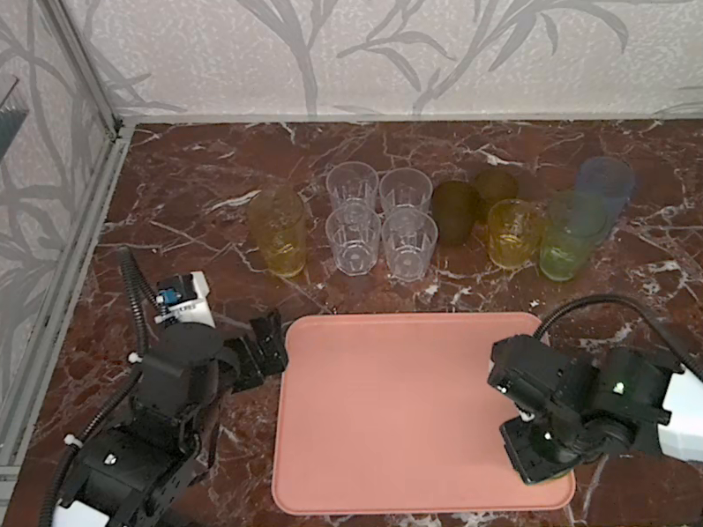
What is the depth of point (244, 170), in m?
1.16
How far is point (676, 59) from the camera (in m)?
1.19
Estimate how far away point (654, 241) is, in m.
1.07
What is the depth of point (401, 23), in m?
1.12
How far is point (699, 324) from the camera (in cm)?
97.0
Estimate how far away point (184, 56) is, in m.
1.17
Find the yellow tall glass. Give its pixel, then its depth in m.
(274, 212), 1.086 m
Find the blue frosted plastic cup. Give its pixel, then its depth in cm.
(600, 183), 100.4 cm
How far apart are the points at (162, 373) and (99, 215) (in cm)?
65.2
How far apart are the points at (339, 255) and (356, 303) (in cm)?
8.6
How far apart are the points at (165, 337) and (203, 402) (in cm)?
7.0
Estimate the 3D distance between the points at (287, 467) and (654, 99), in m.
0.94
